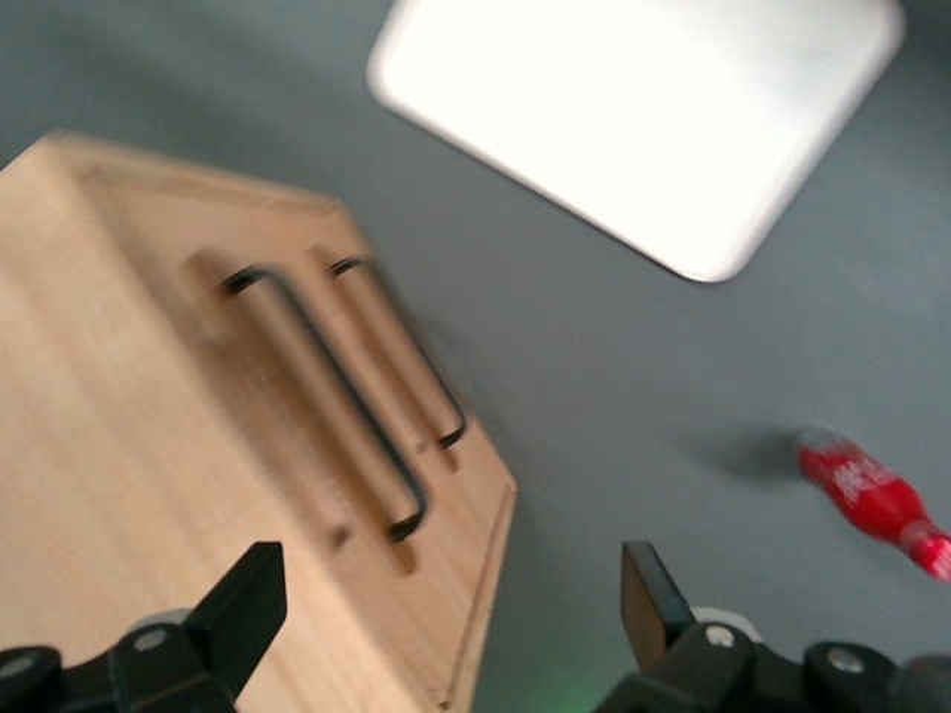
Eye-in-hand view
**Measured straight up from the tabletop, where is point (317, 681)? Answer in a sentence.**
Its height is 13.5 inches.

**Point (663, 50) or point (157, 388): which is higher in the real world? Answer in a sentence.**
It's point (157, 388).

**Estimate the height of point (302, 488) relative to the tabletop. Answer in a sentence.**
It's 12.6 inches up.

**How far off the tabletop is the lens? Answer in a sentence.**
It's 22.1 inches up.

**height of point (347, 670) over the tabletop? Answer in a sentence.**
It's 13.5 inches up.

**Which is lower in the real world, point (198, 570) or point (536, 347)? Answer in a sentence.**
It's point (536, 347).

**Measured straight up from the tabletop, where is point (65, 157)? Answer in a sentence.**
It's 13.0 inches up.

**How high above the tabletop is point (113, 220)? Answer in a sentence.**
It's 12.8 inches up.

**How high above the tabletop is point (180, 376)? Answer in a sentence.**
Its height is 13.3 inches.

